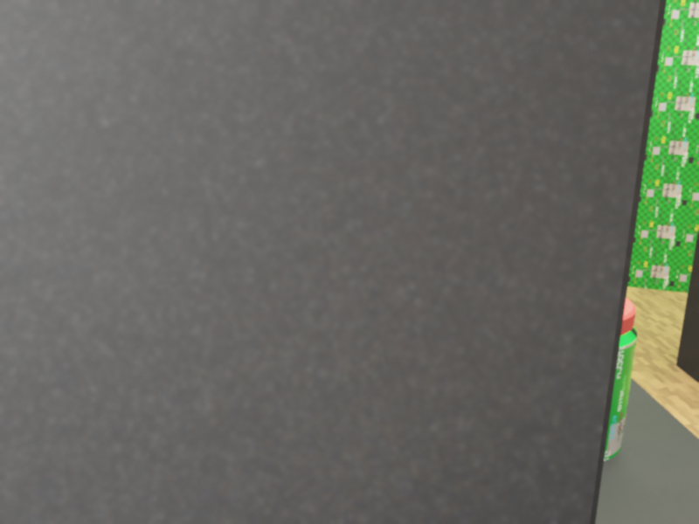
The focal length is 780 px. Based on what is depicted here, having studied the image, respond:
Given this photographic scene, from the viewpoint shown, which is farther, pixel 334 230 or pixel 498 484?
pixel 498 484

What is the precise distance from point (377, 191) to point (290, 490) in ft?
0.36

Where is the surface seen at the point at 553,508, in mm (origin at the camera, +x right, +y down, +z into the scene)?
(89, 108, 340)

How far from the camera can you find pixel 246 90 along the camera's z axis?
0.749ft

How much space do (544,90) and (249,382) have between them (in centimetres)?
14.4

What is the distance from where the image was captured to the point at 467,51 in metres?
0.26

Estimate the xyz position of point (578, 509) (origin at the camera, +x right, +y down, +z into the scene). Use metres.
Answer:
(0.103, 0.111, 0.348)

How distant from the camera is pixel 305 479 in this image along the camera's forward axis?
10.96 inches

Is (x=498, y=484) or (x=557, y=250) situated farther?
(x=498, y=484)

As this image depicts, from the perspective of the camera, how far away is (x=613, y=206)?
0.30 meters

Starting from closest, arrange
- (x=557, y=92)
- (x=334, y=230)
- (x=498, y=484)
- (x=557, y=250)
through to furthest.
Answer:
(x=334, y=230)
(x=557, y=92)
(x=557, y=250)
(x=498, y=484)

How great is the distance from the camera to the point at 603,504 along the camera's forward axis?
51.8 cm

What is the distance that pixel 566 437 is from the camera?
331mm

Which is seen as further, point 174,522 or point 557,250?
point 557,250

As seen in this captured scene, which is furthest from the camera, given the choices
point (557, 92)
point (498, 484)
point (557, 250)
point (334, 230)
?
point (498, 484)

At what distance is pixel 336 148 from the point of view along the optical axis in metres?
0.25

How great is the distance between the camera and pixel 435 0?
24.6cm

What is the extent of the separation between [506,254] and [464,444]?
78mm

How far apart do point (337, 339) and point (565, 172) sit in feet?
0.35

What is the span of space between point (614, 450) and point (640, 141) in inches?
12.94

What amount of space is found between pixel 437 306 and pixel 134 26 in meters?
0.14

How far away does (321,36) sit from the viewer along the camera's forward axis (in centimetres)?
23.3

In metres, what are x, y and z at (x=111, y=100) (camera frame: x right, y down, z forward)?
(-0.065, -0.044, 0.213)
